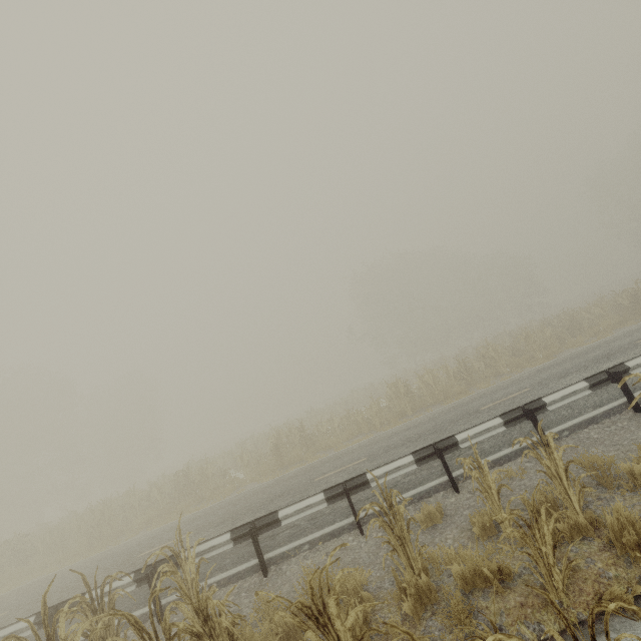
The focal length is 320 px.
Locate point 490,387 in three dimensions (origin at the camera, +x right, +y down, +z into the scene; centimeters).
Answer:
(743, 292, 1403)

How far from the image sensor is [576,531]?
3.95 metres

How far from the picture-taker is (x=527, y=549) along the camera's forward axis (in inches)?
161

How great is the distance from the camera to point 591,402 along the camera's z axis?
7.52 m

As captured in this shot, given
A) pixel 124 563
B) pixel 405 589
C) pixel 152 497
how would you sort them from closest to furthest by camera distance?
pixel 405 589, pixel 124 563, pixel 152 497

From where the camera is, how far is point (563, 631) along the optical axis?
3148 millimetres

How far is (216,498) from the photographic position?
14.4 m

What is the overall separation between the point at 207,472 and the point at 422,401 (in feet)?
37.9

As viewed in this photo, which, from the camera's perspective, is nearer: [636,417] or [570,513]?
[570,513]

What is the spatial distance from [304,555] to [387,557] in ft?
6.17

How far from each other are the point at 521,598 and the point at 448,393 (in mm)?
13456

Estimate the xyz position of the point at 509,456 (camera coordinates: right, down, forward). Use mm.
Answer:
(3932, 2827, 6676)

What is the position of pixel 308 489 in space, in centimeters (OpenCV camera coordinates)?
(-34, 501, 951)

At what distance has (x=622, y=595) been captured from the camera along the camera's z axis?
122 inches

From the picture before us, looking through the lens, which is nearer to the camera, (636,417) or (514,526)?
(514,526)

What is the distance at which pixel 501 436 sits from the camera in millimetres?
7660

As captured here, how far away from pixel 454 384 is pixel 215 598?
14.2m

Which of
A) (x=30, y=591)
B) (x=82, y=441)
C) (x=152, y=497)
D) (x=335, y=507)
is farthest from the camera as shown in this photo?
(x=82, y=441)

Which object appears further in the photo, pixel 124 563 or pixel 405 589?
pixel 124 563
